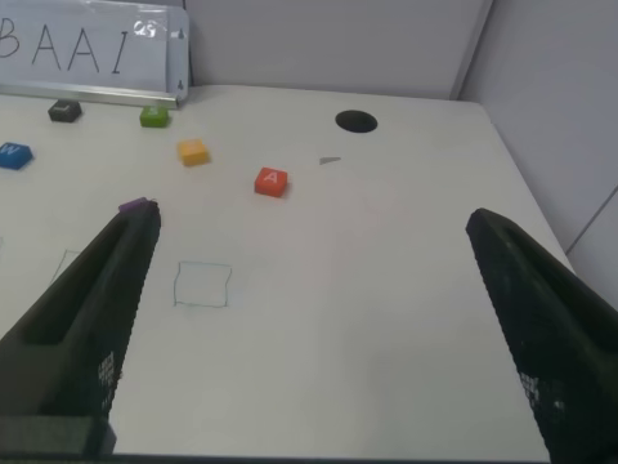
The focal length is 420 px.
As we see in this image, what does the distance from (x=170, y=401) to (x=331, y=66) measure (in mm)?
520

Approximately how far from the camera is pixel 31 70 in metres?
0.564

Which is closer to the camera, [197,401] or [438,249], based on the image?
[197,401]

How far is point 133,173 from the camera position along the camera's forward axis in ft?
1.560

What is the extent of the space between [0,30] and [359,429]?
26.55 inches

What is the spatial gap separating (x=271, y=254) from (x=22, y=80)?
0.468 metres

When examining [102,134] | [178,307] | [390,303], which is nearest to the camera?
[178,307]

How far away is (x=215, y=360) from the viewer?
12.81 inches

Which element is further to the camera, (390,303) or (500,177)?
(500,177)

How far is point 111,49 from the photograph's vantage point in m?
0.556

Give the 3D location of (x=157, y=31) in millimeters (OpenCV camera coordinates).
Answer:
(-203, -269, 549)

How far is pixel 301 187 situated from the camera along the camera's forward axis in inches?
19.06

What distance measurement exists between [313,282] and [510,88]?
0.416 metres

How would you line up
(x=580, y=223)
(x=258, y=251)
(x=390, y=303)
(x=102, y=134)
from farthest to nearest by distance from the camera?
(x=102, y=134)
(x=580, y=223)
(x=258, y=251)
(x=390, y=303)

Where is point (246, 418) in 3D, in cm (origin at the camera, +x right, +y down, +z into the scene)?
(-4.5, 13.4, 29.7)

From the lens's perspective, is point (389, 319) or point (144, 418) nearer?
point (144, 418)

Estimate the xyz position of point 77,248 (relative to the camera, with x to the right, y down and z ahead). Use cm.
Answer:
(-22.5, 1.6, 39.0)

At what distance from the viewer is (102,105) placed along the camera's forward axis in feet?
1.881

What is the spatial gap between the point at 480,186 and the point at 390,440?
1.091ft

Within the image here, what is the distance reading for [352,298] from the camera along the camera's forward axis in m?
0.380

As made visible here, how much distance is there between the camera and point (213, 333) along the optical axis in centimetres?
34.2

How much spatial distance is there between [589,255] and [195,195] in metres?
0.420

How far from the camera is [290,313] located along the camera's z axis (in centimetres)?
36.3
